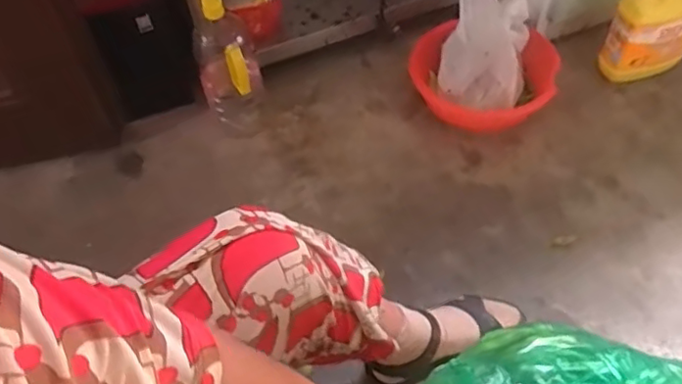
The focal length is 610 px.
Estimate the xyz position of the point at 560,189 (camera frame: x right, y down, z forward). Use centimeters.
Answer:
(36.7, -0.5, 105.3)

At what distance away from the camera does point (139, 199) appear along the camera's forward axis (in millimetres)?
1121

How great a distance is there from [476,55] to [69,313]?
35.75 inches

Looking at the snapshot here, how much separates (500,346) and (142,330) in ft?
1.239

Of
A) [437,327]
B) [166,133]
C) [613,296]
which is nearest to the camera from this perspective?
[437,327]

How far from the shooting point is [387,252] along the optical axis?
1001mm

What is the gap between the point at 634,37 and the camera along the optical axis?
1094 mm

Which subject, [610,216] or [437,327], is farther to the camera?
[610,216]

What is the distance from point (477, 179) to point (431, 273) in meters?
0.205

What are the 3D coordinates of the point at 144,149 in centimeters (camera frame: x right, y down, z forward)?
(-37.9, -8.2, 113.9)

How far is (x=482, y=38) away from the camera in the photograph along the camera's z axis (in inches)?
39.55

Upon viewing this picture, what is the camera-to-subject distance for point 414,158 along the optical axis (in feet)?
3.608

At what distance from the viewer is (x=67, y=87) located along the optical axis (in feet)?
3.675

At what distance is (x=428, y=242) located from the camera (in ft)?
3.291

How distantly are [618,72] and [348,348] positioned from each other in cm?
81.9

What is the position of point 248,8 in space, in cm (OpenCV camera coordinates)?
(-17.1, -33.5, 108.6)

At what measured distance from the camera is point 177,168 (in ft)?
3.691

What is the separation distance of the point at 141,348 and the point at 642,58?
44.32 inches

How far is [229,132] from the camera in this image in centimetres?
113.9

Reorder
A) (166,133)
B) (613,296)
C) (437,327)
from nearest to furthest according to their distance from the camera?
(437,327), (613,296), (166,133)

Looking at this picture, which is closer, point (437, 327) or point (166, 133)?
point (437, 327)

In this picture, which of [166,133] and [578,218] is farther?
[166,133]

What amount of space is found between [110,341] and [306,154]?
34.98 inches
